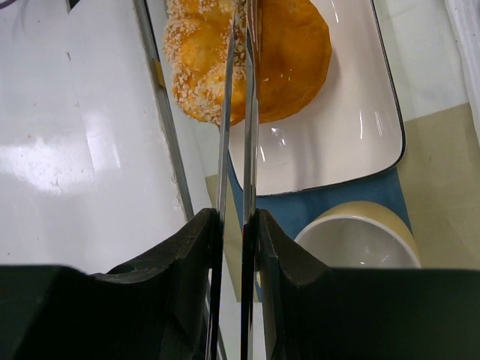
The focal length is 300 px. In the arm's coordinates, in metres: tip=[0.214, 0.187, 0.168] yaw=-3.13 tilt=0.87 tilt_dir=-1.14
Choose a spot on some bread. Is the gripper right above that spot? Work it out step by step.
Bread: at (295, 52)
Where the gripper would land: (303, 186)
Gap right in the image ≈ 0.007 m, after correcting for the viewing angle (in raw pixels, the point is left of the landing spot)
Gap up in the image ≈ 0.099 m
Image right, in the arm's axes = (cos(yaw), sin(yaw)) = (cos(-3.13), sin(-3.13)) = (-1.000, -0.012)
Image up, in the arm's axes = (-sin(yaw), cos(yaw)) = (0.012, -1.000)
Move = gap right × image right + gap up × image up = 0.007 × (-1.000, -0.012) + 0.099 × (0.012, -1.000) = (-0.006, -0.099) m
Goal = tip + move = (0.214, 0.187) + (-0.006, -0.099) = (0.208, 0.088) m
Distance to move = √((-0.006)² + (-0.099)²) = 0.099 m
Lined up (within 0.02 m)? 0.099 ≥ 0.02, so no
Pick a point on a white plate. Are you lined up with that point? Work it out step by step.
White plate: at (347, 136)
Where the gripper would land: (303, 186)
Gap right in the image ≈ 0.035 m
Gap up in the image ≈ 0.043 m
Image right, in the arm's axes = (cos(yaw), sin(yaw)) = (cos(-3.13), sin(-3.13)) = (-1.000, -0.012)
Image up, in the arm's axes = (-sin(yaw), cos(yaw)) = (0.012, -1.000)
Move = gap right × image right + gap up × image up = 0.035 × (-1.000, -0.012) + 0.043 × (0.012, -1.000) = (-0.034, -0.043) m
Goal = tip + move = (0.214, 0.187) + (-0.034, -0.043) = (0.180, 0.144) m
Distance to move = √((-0.034)² + (-0.043)²) = 0.055 m
Lined up (within 0.02 m)? 0.055 ≥ 0.02, so no
